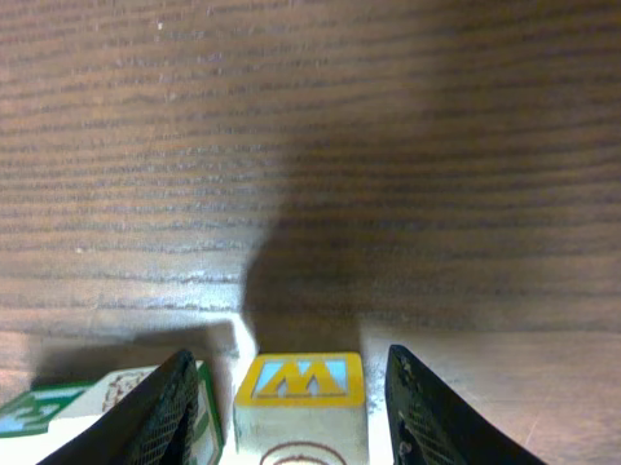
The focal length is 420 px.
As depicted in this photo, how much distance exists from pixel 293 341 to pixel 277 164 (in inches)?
1.97

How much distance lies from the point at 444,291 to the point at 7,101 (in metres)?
0.138

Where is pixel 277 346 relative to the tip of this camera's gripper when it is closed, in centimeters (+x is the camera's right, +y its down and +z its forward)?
(-0.3, -0.2, 2.5)

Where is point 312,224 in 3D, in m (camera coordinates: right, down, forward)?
(0.000, -0.002, 0.116)

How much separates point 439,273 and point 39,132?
0.122m

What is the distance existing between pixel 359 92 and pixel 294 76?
0.018 meters

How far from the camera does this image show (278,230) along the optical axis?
0.116 meters

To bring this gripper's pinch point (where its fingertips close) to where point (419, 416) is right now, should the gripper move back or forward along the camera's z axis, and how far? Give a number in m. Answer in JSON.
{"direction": "back", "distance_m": 0.022}

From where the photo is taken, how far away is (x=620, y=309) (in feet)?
0.367

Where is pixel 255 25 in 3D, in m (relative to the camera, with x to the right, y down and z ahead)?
(-0.015, -0.056, 0.112)

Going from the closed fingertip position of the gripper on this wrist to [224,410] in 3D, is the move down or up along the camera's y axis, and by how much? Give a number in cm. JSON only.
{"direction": "down", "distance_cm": 1.8}

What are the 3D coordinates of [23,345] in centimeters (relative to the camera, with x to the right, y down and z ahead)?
(-9.0, 3.6, 12.6)

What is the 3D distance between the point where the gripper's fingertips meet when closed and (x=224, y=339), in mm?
32

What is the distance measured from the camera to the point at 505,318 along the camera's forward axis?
11.4 centimetres

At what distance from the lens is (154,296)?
0.121m

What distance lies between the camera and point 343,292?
117 millimetres

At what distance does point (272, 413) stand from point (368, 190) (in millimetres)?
60

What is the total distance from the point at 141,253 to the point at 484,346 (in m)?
0.099

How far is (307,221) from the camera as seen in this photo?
116mm

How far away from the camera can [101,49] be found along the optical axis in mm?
115

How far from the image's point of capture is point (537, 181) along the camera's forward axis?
110 millimetres

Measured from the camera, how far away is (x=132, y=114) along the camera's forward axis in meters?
0.116
